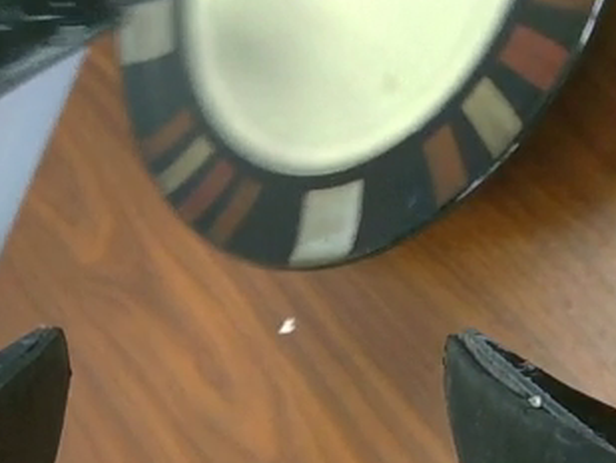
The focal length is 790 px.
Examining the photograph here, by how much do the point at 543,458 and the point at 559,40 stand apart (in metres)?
0.13

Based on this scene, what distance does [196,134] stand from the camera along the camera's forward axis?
0.31 meters

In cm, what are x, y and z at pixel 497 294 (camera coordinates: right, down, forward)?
(6.3, 2.1, 26.6)

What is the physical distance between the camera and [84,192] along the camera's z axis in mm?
437

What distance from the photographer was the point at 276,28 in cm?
29.4

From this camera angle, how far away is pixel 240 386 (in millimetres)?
343

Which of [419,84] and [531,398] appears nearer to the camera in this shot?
[531,398]

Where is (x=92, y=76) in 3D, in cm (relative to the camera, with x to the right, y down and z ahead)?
(-12.2, -8.8, 44.0)

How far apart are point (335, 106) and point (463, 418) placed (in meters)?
0.15

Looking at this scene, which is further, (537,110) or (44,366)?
(537,110)

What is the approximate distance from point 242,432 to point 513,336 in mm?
135

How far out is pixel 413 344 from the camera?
0.938ft

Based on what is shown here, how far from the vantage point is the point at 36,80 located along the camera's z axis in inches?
18.66

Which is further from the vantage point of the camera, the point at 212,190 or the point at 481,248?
the point at 212,190

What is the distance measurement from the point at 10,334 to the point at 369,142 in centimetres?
31.9

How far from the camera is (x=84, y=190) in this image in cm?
43.7

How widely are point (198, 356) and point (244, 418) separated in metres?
0.04

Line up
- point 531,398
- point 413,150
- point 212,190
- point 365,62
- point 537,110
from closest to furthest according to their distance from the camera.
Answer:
point 531,398, point 537,110, point 413,150, point 365,62, point 212,190

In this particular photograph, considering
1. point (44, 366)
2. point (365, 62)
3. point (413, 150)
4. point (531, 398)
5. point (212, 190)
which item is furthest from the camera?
point (212, 190)

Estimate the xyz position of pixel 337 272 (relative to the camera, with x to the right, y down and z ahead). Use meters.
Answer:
(0.011, 0.016, 0.311)

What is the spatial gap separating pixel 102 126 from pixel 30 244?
9.7 cm

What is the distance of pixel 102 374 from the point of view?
1.353ft

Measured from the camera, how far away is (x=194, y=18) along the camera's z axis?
1.060 ft
